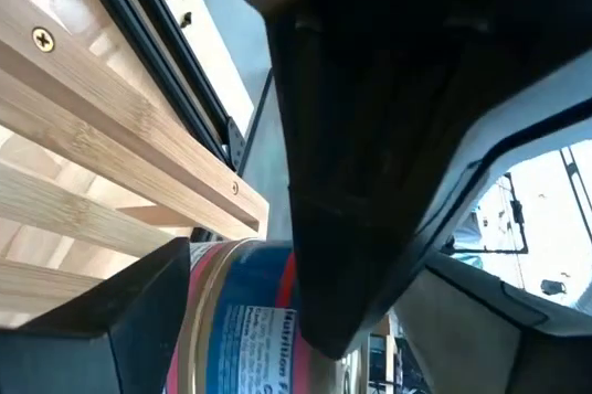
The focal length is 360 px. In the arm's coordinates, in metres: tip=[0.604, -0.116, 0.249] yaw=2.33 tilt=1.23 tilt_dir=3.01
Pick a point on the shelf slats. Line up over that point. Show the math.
Shelf slats: pixel (23, 177)
Spot straight below the gripper: (98, 263)
Offset right in the image ≈ -0.035 m
Offset up in the image ≈ 0.025 m
Image right, in the arm's axes = (cos(yaw), sin(yaw)) = (cos(2.33), sin(2.33)) = (-0.688, 0.725)
Image up, in the arm's axes = (-sin(yaw), cos(yaw)) = (-0.725, -0.688)
Move = offset right · image right + offset up · image up = -0.035 · (-0.688, 0.725) + 0.025 · (-0.725, -0.688) = (0.006, -0.043) m
Target = tip + move = (0.604, -0.116) + (0.006, -0.043) = (0.610, -0.159) m
Distance to move = √(0.006² + (-0.043)²) = 0.043 m
Lined up already (within 0.02 m)? 0.043 ≥ 0.02, so no
